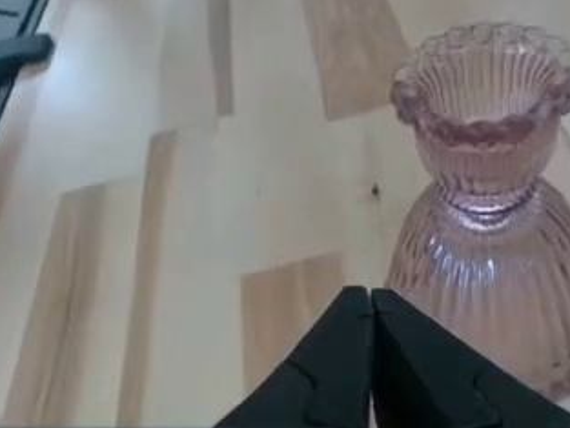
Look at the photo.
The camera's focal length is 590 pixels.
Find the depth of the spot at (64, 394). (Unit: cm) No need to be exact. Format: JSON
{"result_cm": 21}

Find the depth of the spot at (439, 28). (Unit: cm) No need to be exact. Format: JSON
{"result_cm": 29}

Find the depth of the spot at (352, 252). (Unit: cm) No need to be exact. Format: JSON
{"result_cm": 22}

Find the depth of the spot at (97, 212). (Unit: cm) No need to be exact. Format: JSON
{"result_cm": 27}

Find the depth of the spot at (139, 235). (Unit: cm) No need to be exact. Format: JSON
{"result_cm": 25}

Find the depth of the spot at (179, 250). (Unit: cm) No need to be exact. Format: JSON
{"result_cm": 24}

